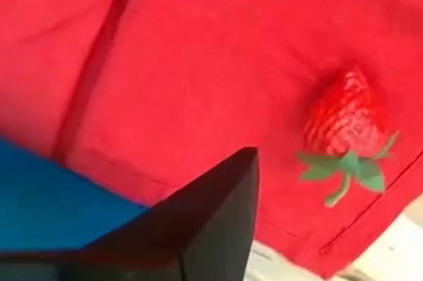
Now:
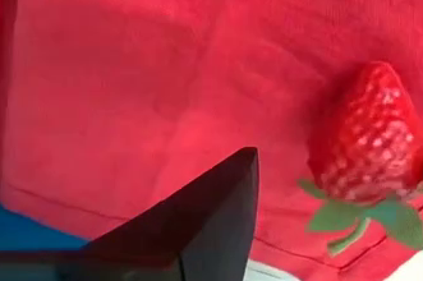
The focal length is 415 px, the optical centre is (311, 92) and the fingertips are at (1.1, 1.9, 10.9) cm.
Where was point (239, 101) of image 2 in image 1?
[254, 90]
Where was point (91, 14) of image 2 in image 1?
[170, 22]
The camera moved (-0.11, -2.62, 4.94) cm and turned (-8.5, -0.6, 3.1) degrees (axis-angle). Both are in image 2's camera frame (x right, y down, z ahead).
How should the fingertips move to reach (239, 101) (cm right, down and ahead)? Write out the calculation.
In image 1: (254, 90)
Lens distortion: small
Without the rotation = (254, 90) rotated by (8.5, 0.6, -3.1) degrees = (256, 31)
Shift in y = 31 - 101 = -70 px
Pixels from centre = 31 - 92 = -61 px
Depth = (focal length * move down - pixels from centre * move ahead) / shift = (415 * (-2.62) - (-61) * 4.94) / (-70) = (-1087.3 - (-301.34)) / (-70) = -785.96 / (-70) = 11.2 cm
Right of the camera = (x - centre x) * depth / focal length = (239 - 311) * 11.2 / 415 = -1.9 cm
Down from the camera = (y - centre y) * depth / focal length = (101 - 92) * 11.2 / 415 = 0.2 cm
Offset = (right, down, depth) - fingertips = (-1.9, 0.2, 11.2) - (1.1, 1.9, 10.9) = (-3.0, -1.7, 0.3) cm
Between the fingers? maybe
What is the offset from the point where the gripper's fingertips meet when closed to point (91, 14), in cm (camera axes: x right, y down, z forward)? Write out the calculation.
In image 1: (170, 22)
Lens distortion: small
Without the rotation = (170, 22) rotated by (8.5, 0.6, -3.1) degrees = (165, -35)
Shift in x = 165 - 91 = 74 px
Pixels from centre = 165 - 311 = -146 px
Depth = (focal length * move right - pixels from centre * move ahead) / shift = (415 * (-0.11) - (-146) * 4.94) / 74 = (-45.65 - (-721.24)) / 74 = 675.59 / 74 = 9.1 cm
Right of the camera = (x - centre x) * depth / focal length = (91 - 311) * 9.1 / 415 = -4.8 cm
Down from the camera = (y - centre y) * depth / focal length = (14 - 92) * 9.1 / 415 = -1.7 cm
Offset = (right, down, depth) - fingertips = (-4.8, -1.7, 9.1) - (1.1, 1.9, 10.9) = (-5.9, -3.6, -1.8) cm
Between the fingers? no
